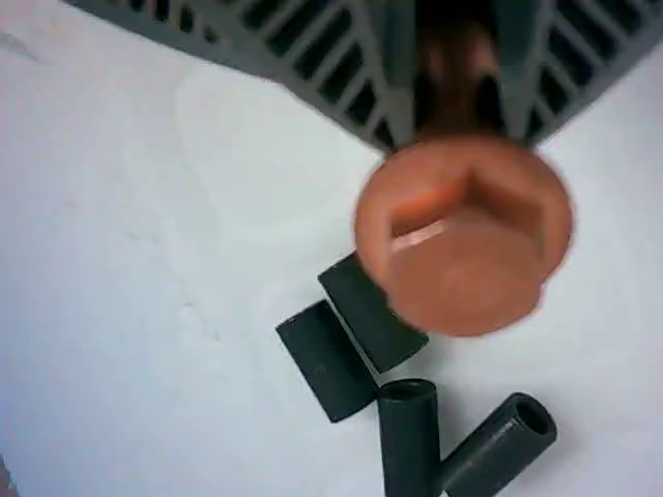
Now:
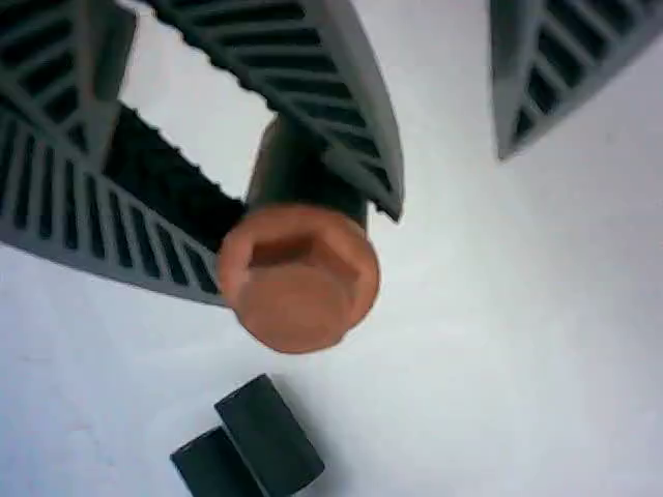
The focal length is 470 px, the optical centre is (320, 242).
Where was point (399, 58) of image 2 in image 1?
hidden
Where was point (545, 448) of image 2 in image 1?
out of view
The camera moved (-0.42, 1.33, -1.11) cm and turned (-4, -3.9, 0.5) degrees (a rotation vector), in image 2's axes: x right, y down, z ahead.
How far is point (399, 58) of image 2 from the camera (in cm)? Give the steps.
In image 1: hidden, so can't triangulate
Depth ≈ 28.9 cm
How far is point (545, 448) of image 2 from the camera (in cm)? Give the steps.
In image 1: out of view, so can't triangulate
Depth ≈ 28.7 cm
